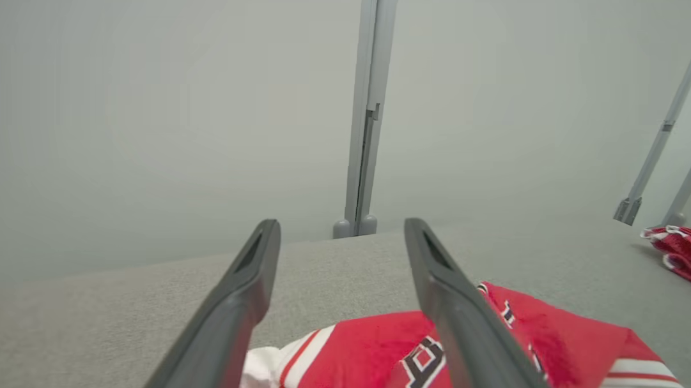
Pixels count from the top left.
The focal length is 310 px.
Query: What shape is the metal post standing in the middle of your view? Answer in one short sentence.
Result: The post is long, straight and narrow.
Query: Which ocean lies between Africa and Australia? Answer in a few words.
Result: The Indian Ocean
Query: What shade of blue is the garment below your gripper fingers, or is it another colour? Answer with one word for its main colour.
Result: Red
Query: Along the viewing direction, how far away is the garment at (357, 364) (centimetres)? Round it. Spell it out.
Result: nineteen centimetres
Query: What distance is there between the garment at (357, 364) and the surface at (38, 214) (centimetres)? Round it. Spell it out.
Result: sixty-three centimetres
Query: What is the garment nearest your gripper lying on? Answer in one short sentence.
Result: It is lying on a grey, carpet-like surface.
